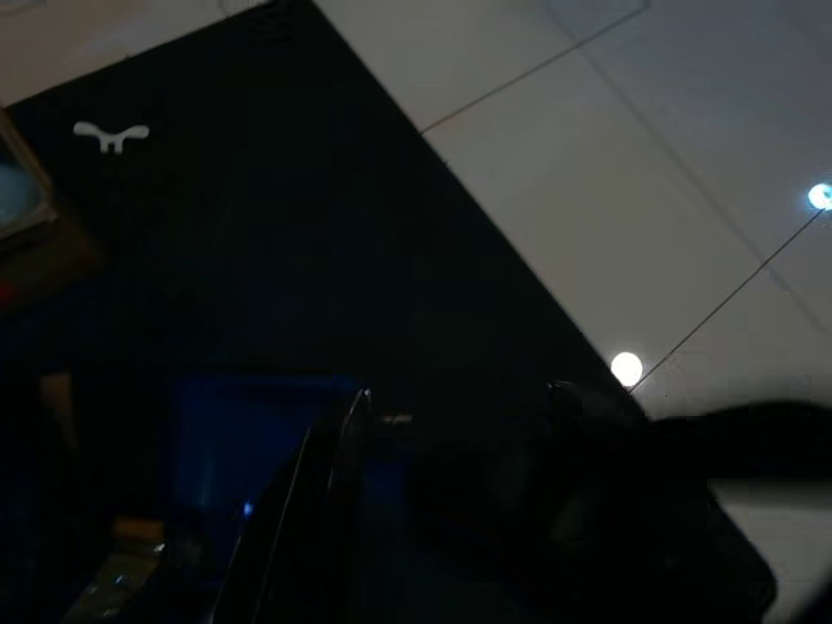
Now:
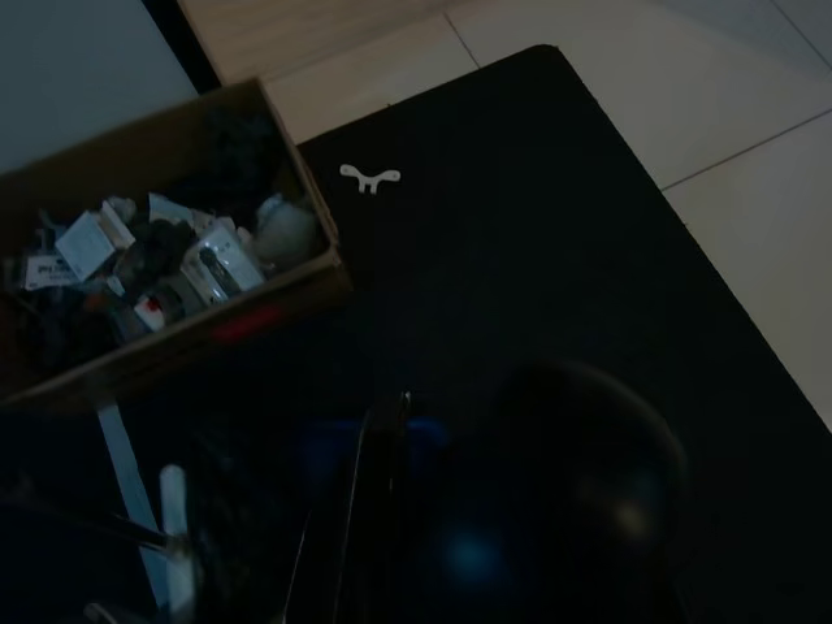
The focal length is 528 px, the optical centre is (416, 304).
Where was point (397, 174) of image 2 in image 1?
[145, 130]
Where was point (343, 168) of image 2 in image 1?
[78, 126]
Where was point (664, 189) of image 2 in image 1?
[425, 130]
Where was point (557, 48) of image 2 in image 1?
[310, 1]
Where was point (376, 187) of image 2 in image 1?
[121, 145]
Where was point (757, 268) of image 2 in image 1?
[509, 195]
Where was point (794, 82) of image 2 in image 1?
[527, 31]
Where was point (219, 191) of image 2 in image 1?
out of view
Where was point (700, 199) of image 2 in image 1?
[456, 137]
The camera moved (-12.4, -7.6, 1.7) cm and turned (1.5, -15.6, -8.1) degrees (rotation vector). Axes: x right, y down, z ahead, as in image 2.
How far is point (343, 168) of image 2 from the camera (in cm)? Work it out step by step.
Same point in image 1: (78, 126)
Lens distortion: small
Without the rotation = (78, 126) rotated by (-1.5, 15.6, 8.1) degrees = (279, 130)
Shift in x = 279 - 343 = -64 px
Pixels from centre = 279 - 416 = -137 px
Depth = (focal length * move right - pixels from centre * move ahead) / shift = (528 * (-12.4) - (-137) * 1.7) / (-64) = (-6547.2 - (-232.9)) / (-64) = -6314.3 / (-64) = 98.7 cm
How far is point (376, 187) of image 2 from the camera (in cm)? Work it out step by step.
Same point in image 1: (121, 145)
Lens distortion: small
Without the rotation = (121, 145) rotated by (-1.5, 15.6, 8.1) degrees = (310, 148)
Shift in x = 310 - 376 = -66 px
Pixels from centre = 310 - 416 = -106 px
Depth = (focal length * move right - pixels from centre * move ahead) / shift = (528 * (-12.4) - (-106) * 1.7) / (-66) = (-6547.2 - (-180.2)) / (-66) = -6367 / (-66) = 96.5 cm
